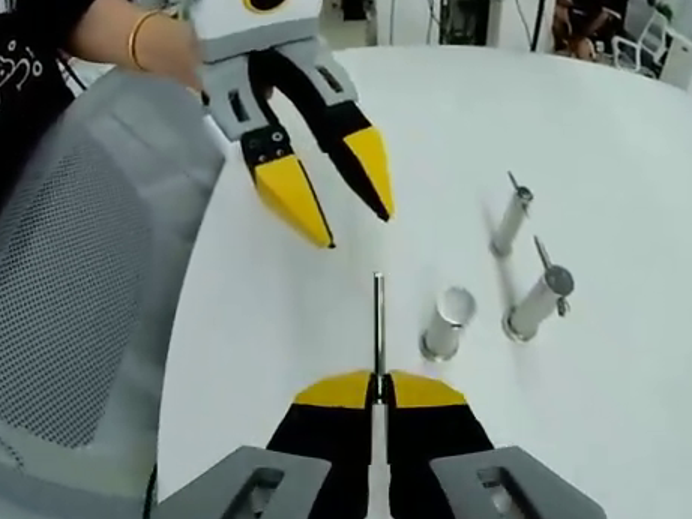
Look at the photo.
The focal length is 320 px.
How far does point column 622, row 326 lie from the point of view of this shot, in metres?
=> 0.175 m
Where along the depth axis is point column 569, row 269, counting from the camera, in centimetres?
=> 21.0 cm
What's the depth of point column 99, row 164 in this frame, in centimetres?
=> 21.9 cm
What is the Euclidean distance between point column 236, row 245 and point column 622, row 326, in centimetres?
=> 32.6 cm
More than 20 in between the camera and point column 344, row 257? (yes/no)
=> no
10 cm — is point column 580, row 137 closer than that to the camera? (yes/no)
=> no
